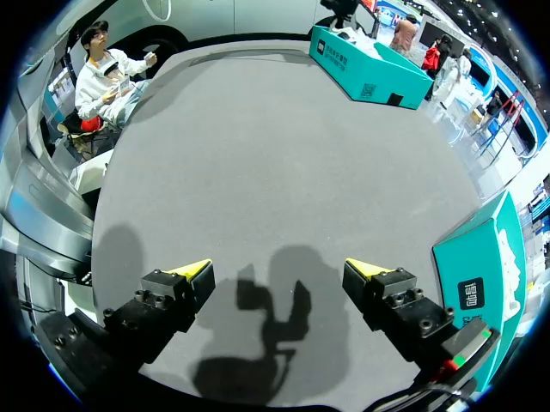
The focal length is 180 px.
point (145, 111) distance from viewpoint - 14.0 in
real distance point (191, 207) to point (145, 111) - 14.1 in
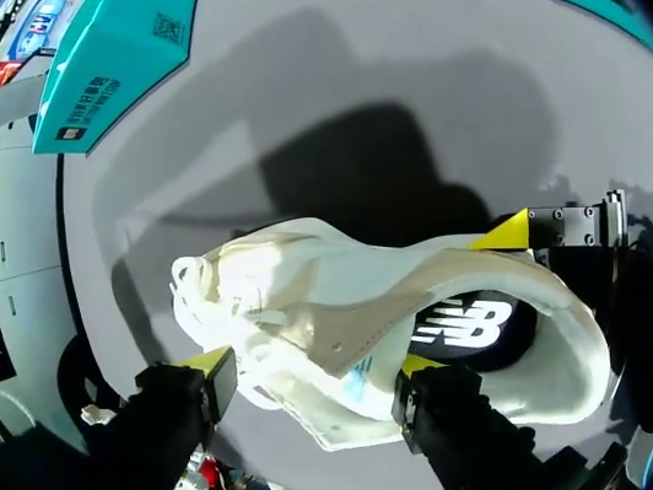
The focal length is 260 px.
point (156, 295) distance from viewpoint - 11.1 in
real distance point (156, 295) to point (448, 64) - 15.5 in
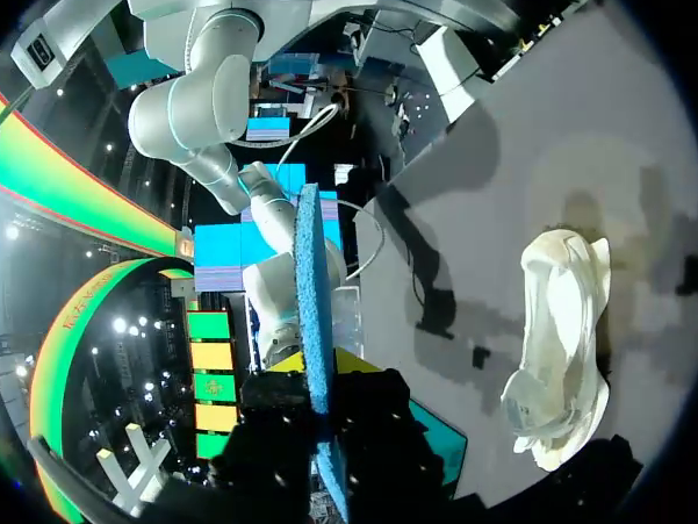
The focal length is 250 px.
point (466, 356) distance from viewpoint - 15.6 in
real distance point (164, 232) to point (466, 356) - 227.0 in
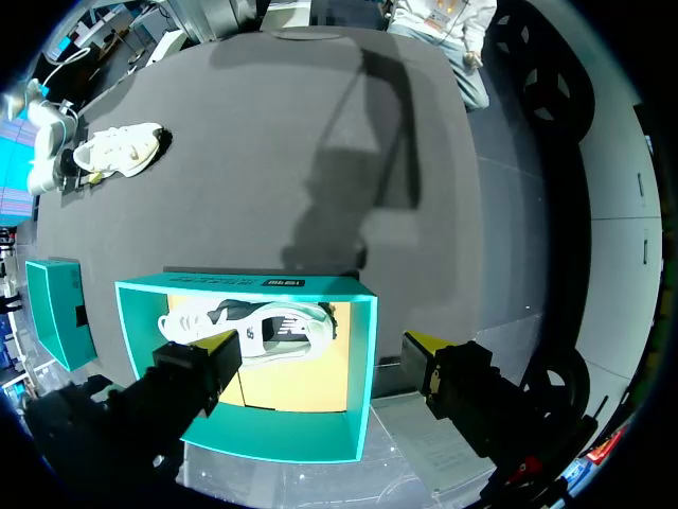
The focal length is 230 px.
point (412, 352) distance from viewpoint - 3.6 in
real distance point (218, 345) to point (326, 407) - 15.8 in
